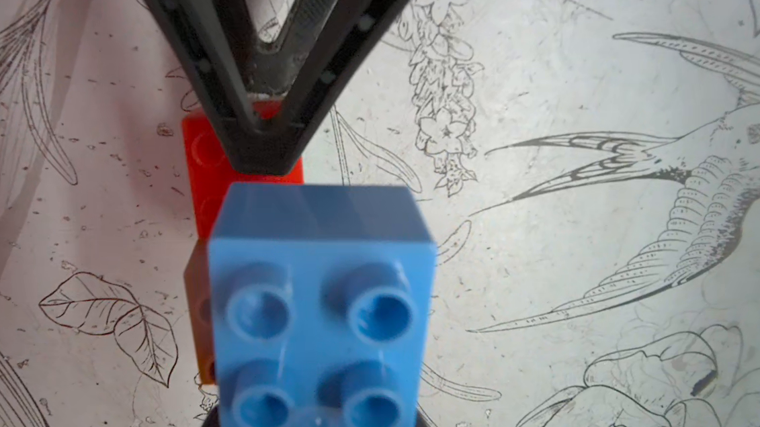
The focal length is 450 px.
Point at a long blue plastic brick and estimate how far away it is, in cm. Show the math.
Location: (322, 257)
Edges: (218, 377), (418, 383)
Span in pixels = √((418 − 218)² + (383 − 377)²) = 200 px
Real span ≈ 3.0 cm
Depth = focal length × real span / span in pixels = 450 × 3.0 / 200 = 6.8 cm
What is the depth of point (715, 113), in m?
0.19
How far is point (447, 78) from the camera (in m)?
0.18
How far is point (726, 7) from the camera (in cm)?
17.5
